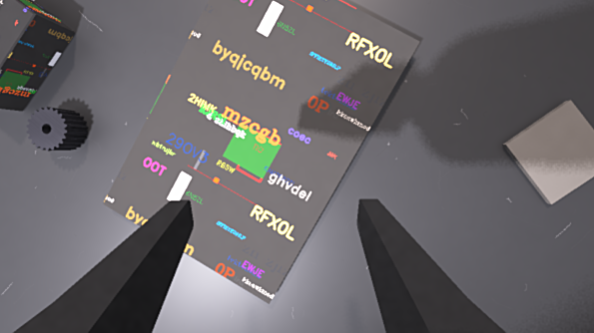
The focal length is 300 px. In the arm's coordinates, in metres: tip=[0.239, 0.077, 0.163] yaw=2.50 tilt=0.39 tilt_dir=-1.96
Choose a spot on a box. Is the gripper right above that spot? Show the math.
Box: at (14, 44)
Where the gripper would land: (296, 182)
Offset right in the image ≈ -0.176 m
Offset up in the image ≈ 0.089 m
Image right, in the arm's axes = (cos(yaw), sin(yaw)) = (cos(2.50), sin(2.50)) = (-0.801, 0.598)
Image up, in the arm's axes = (-sin(yaw), cos(yaw)) = (-0.598, -0.801)
Move = offset right × image right + offset up × image up = -0.176 × (-0.801, 0.598) + 0.089 × (-0.598, -0.801) = (0.088, -0.177) m
Goal = tip + move = (0.239, 0.077) + (0.088, -0.177) = (0.327, -0.100) m
Length of the move = √(0.088² + (-0.177)²) = 0.198 m
Lined up (within 0.02 m)? 0.198 ≥ 0.02, so no
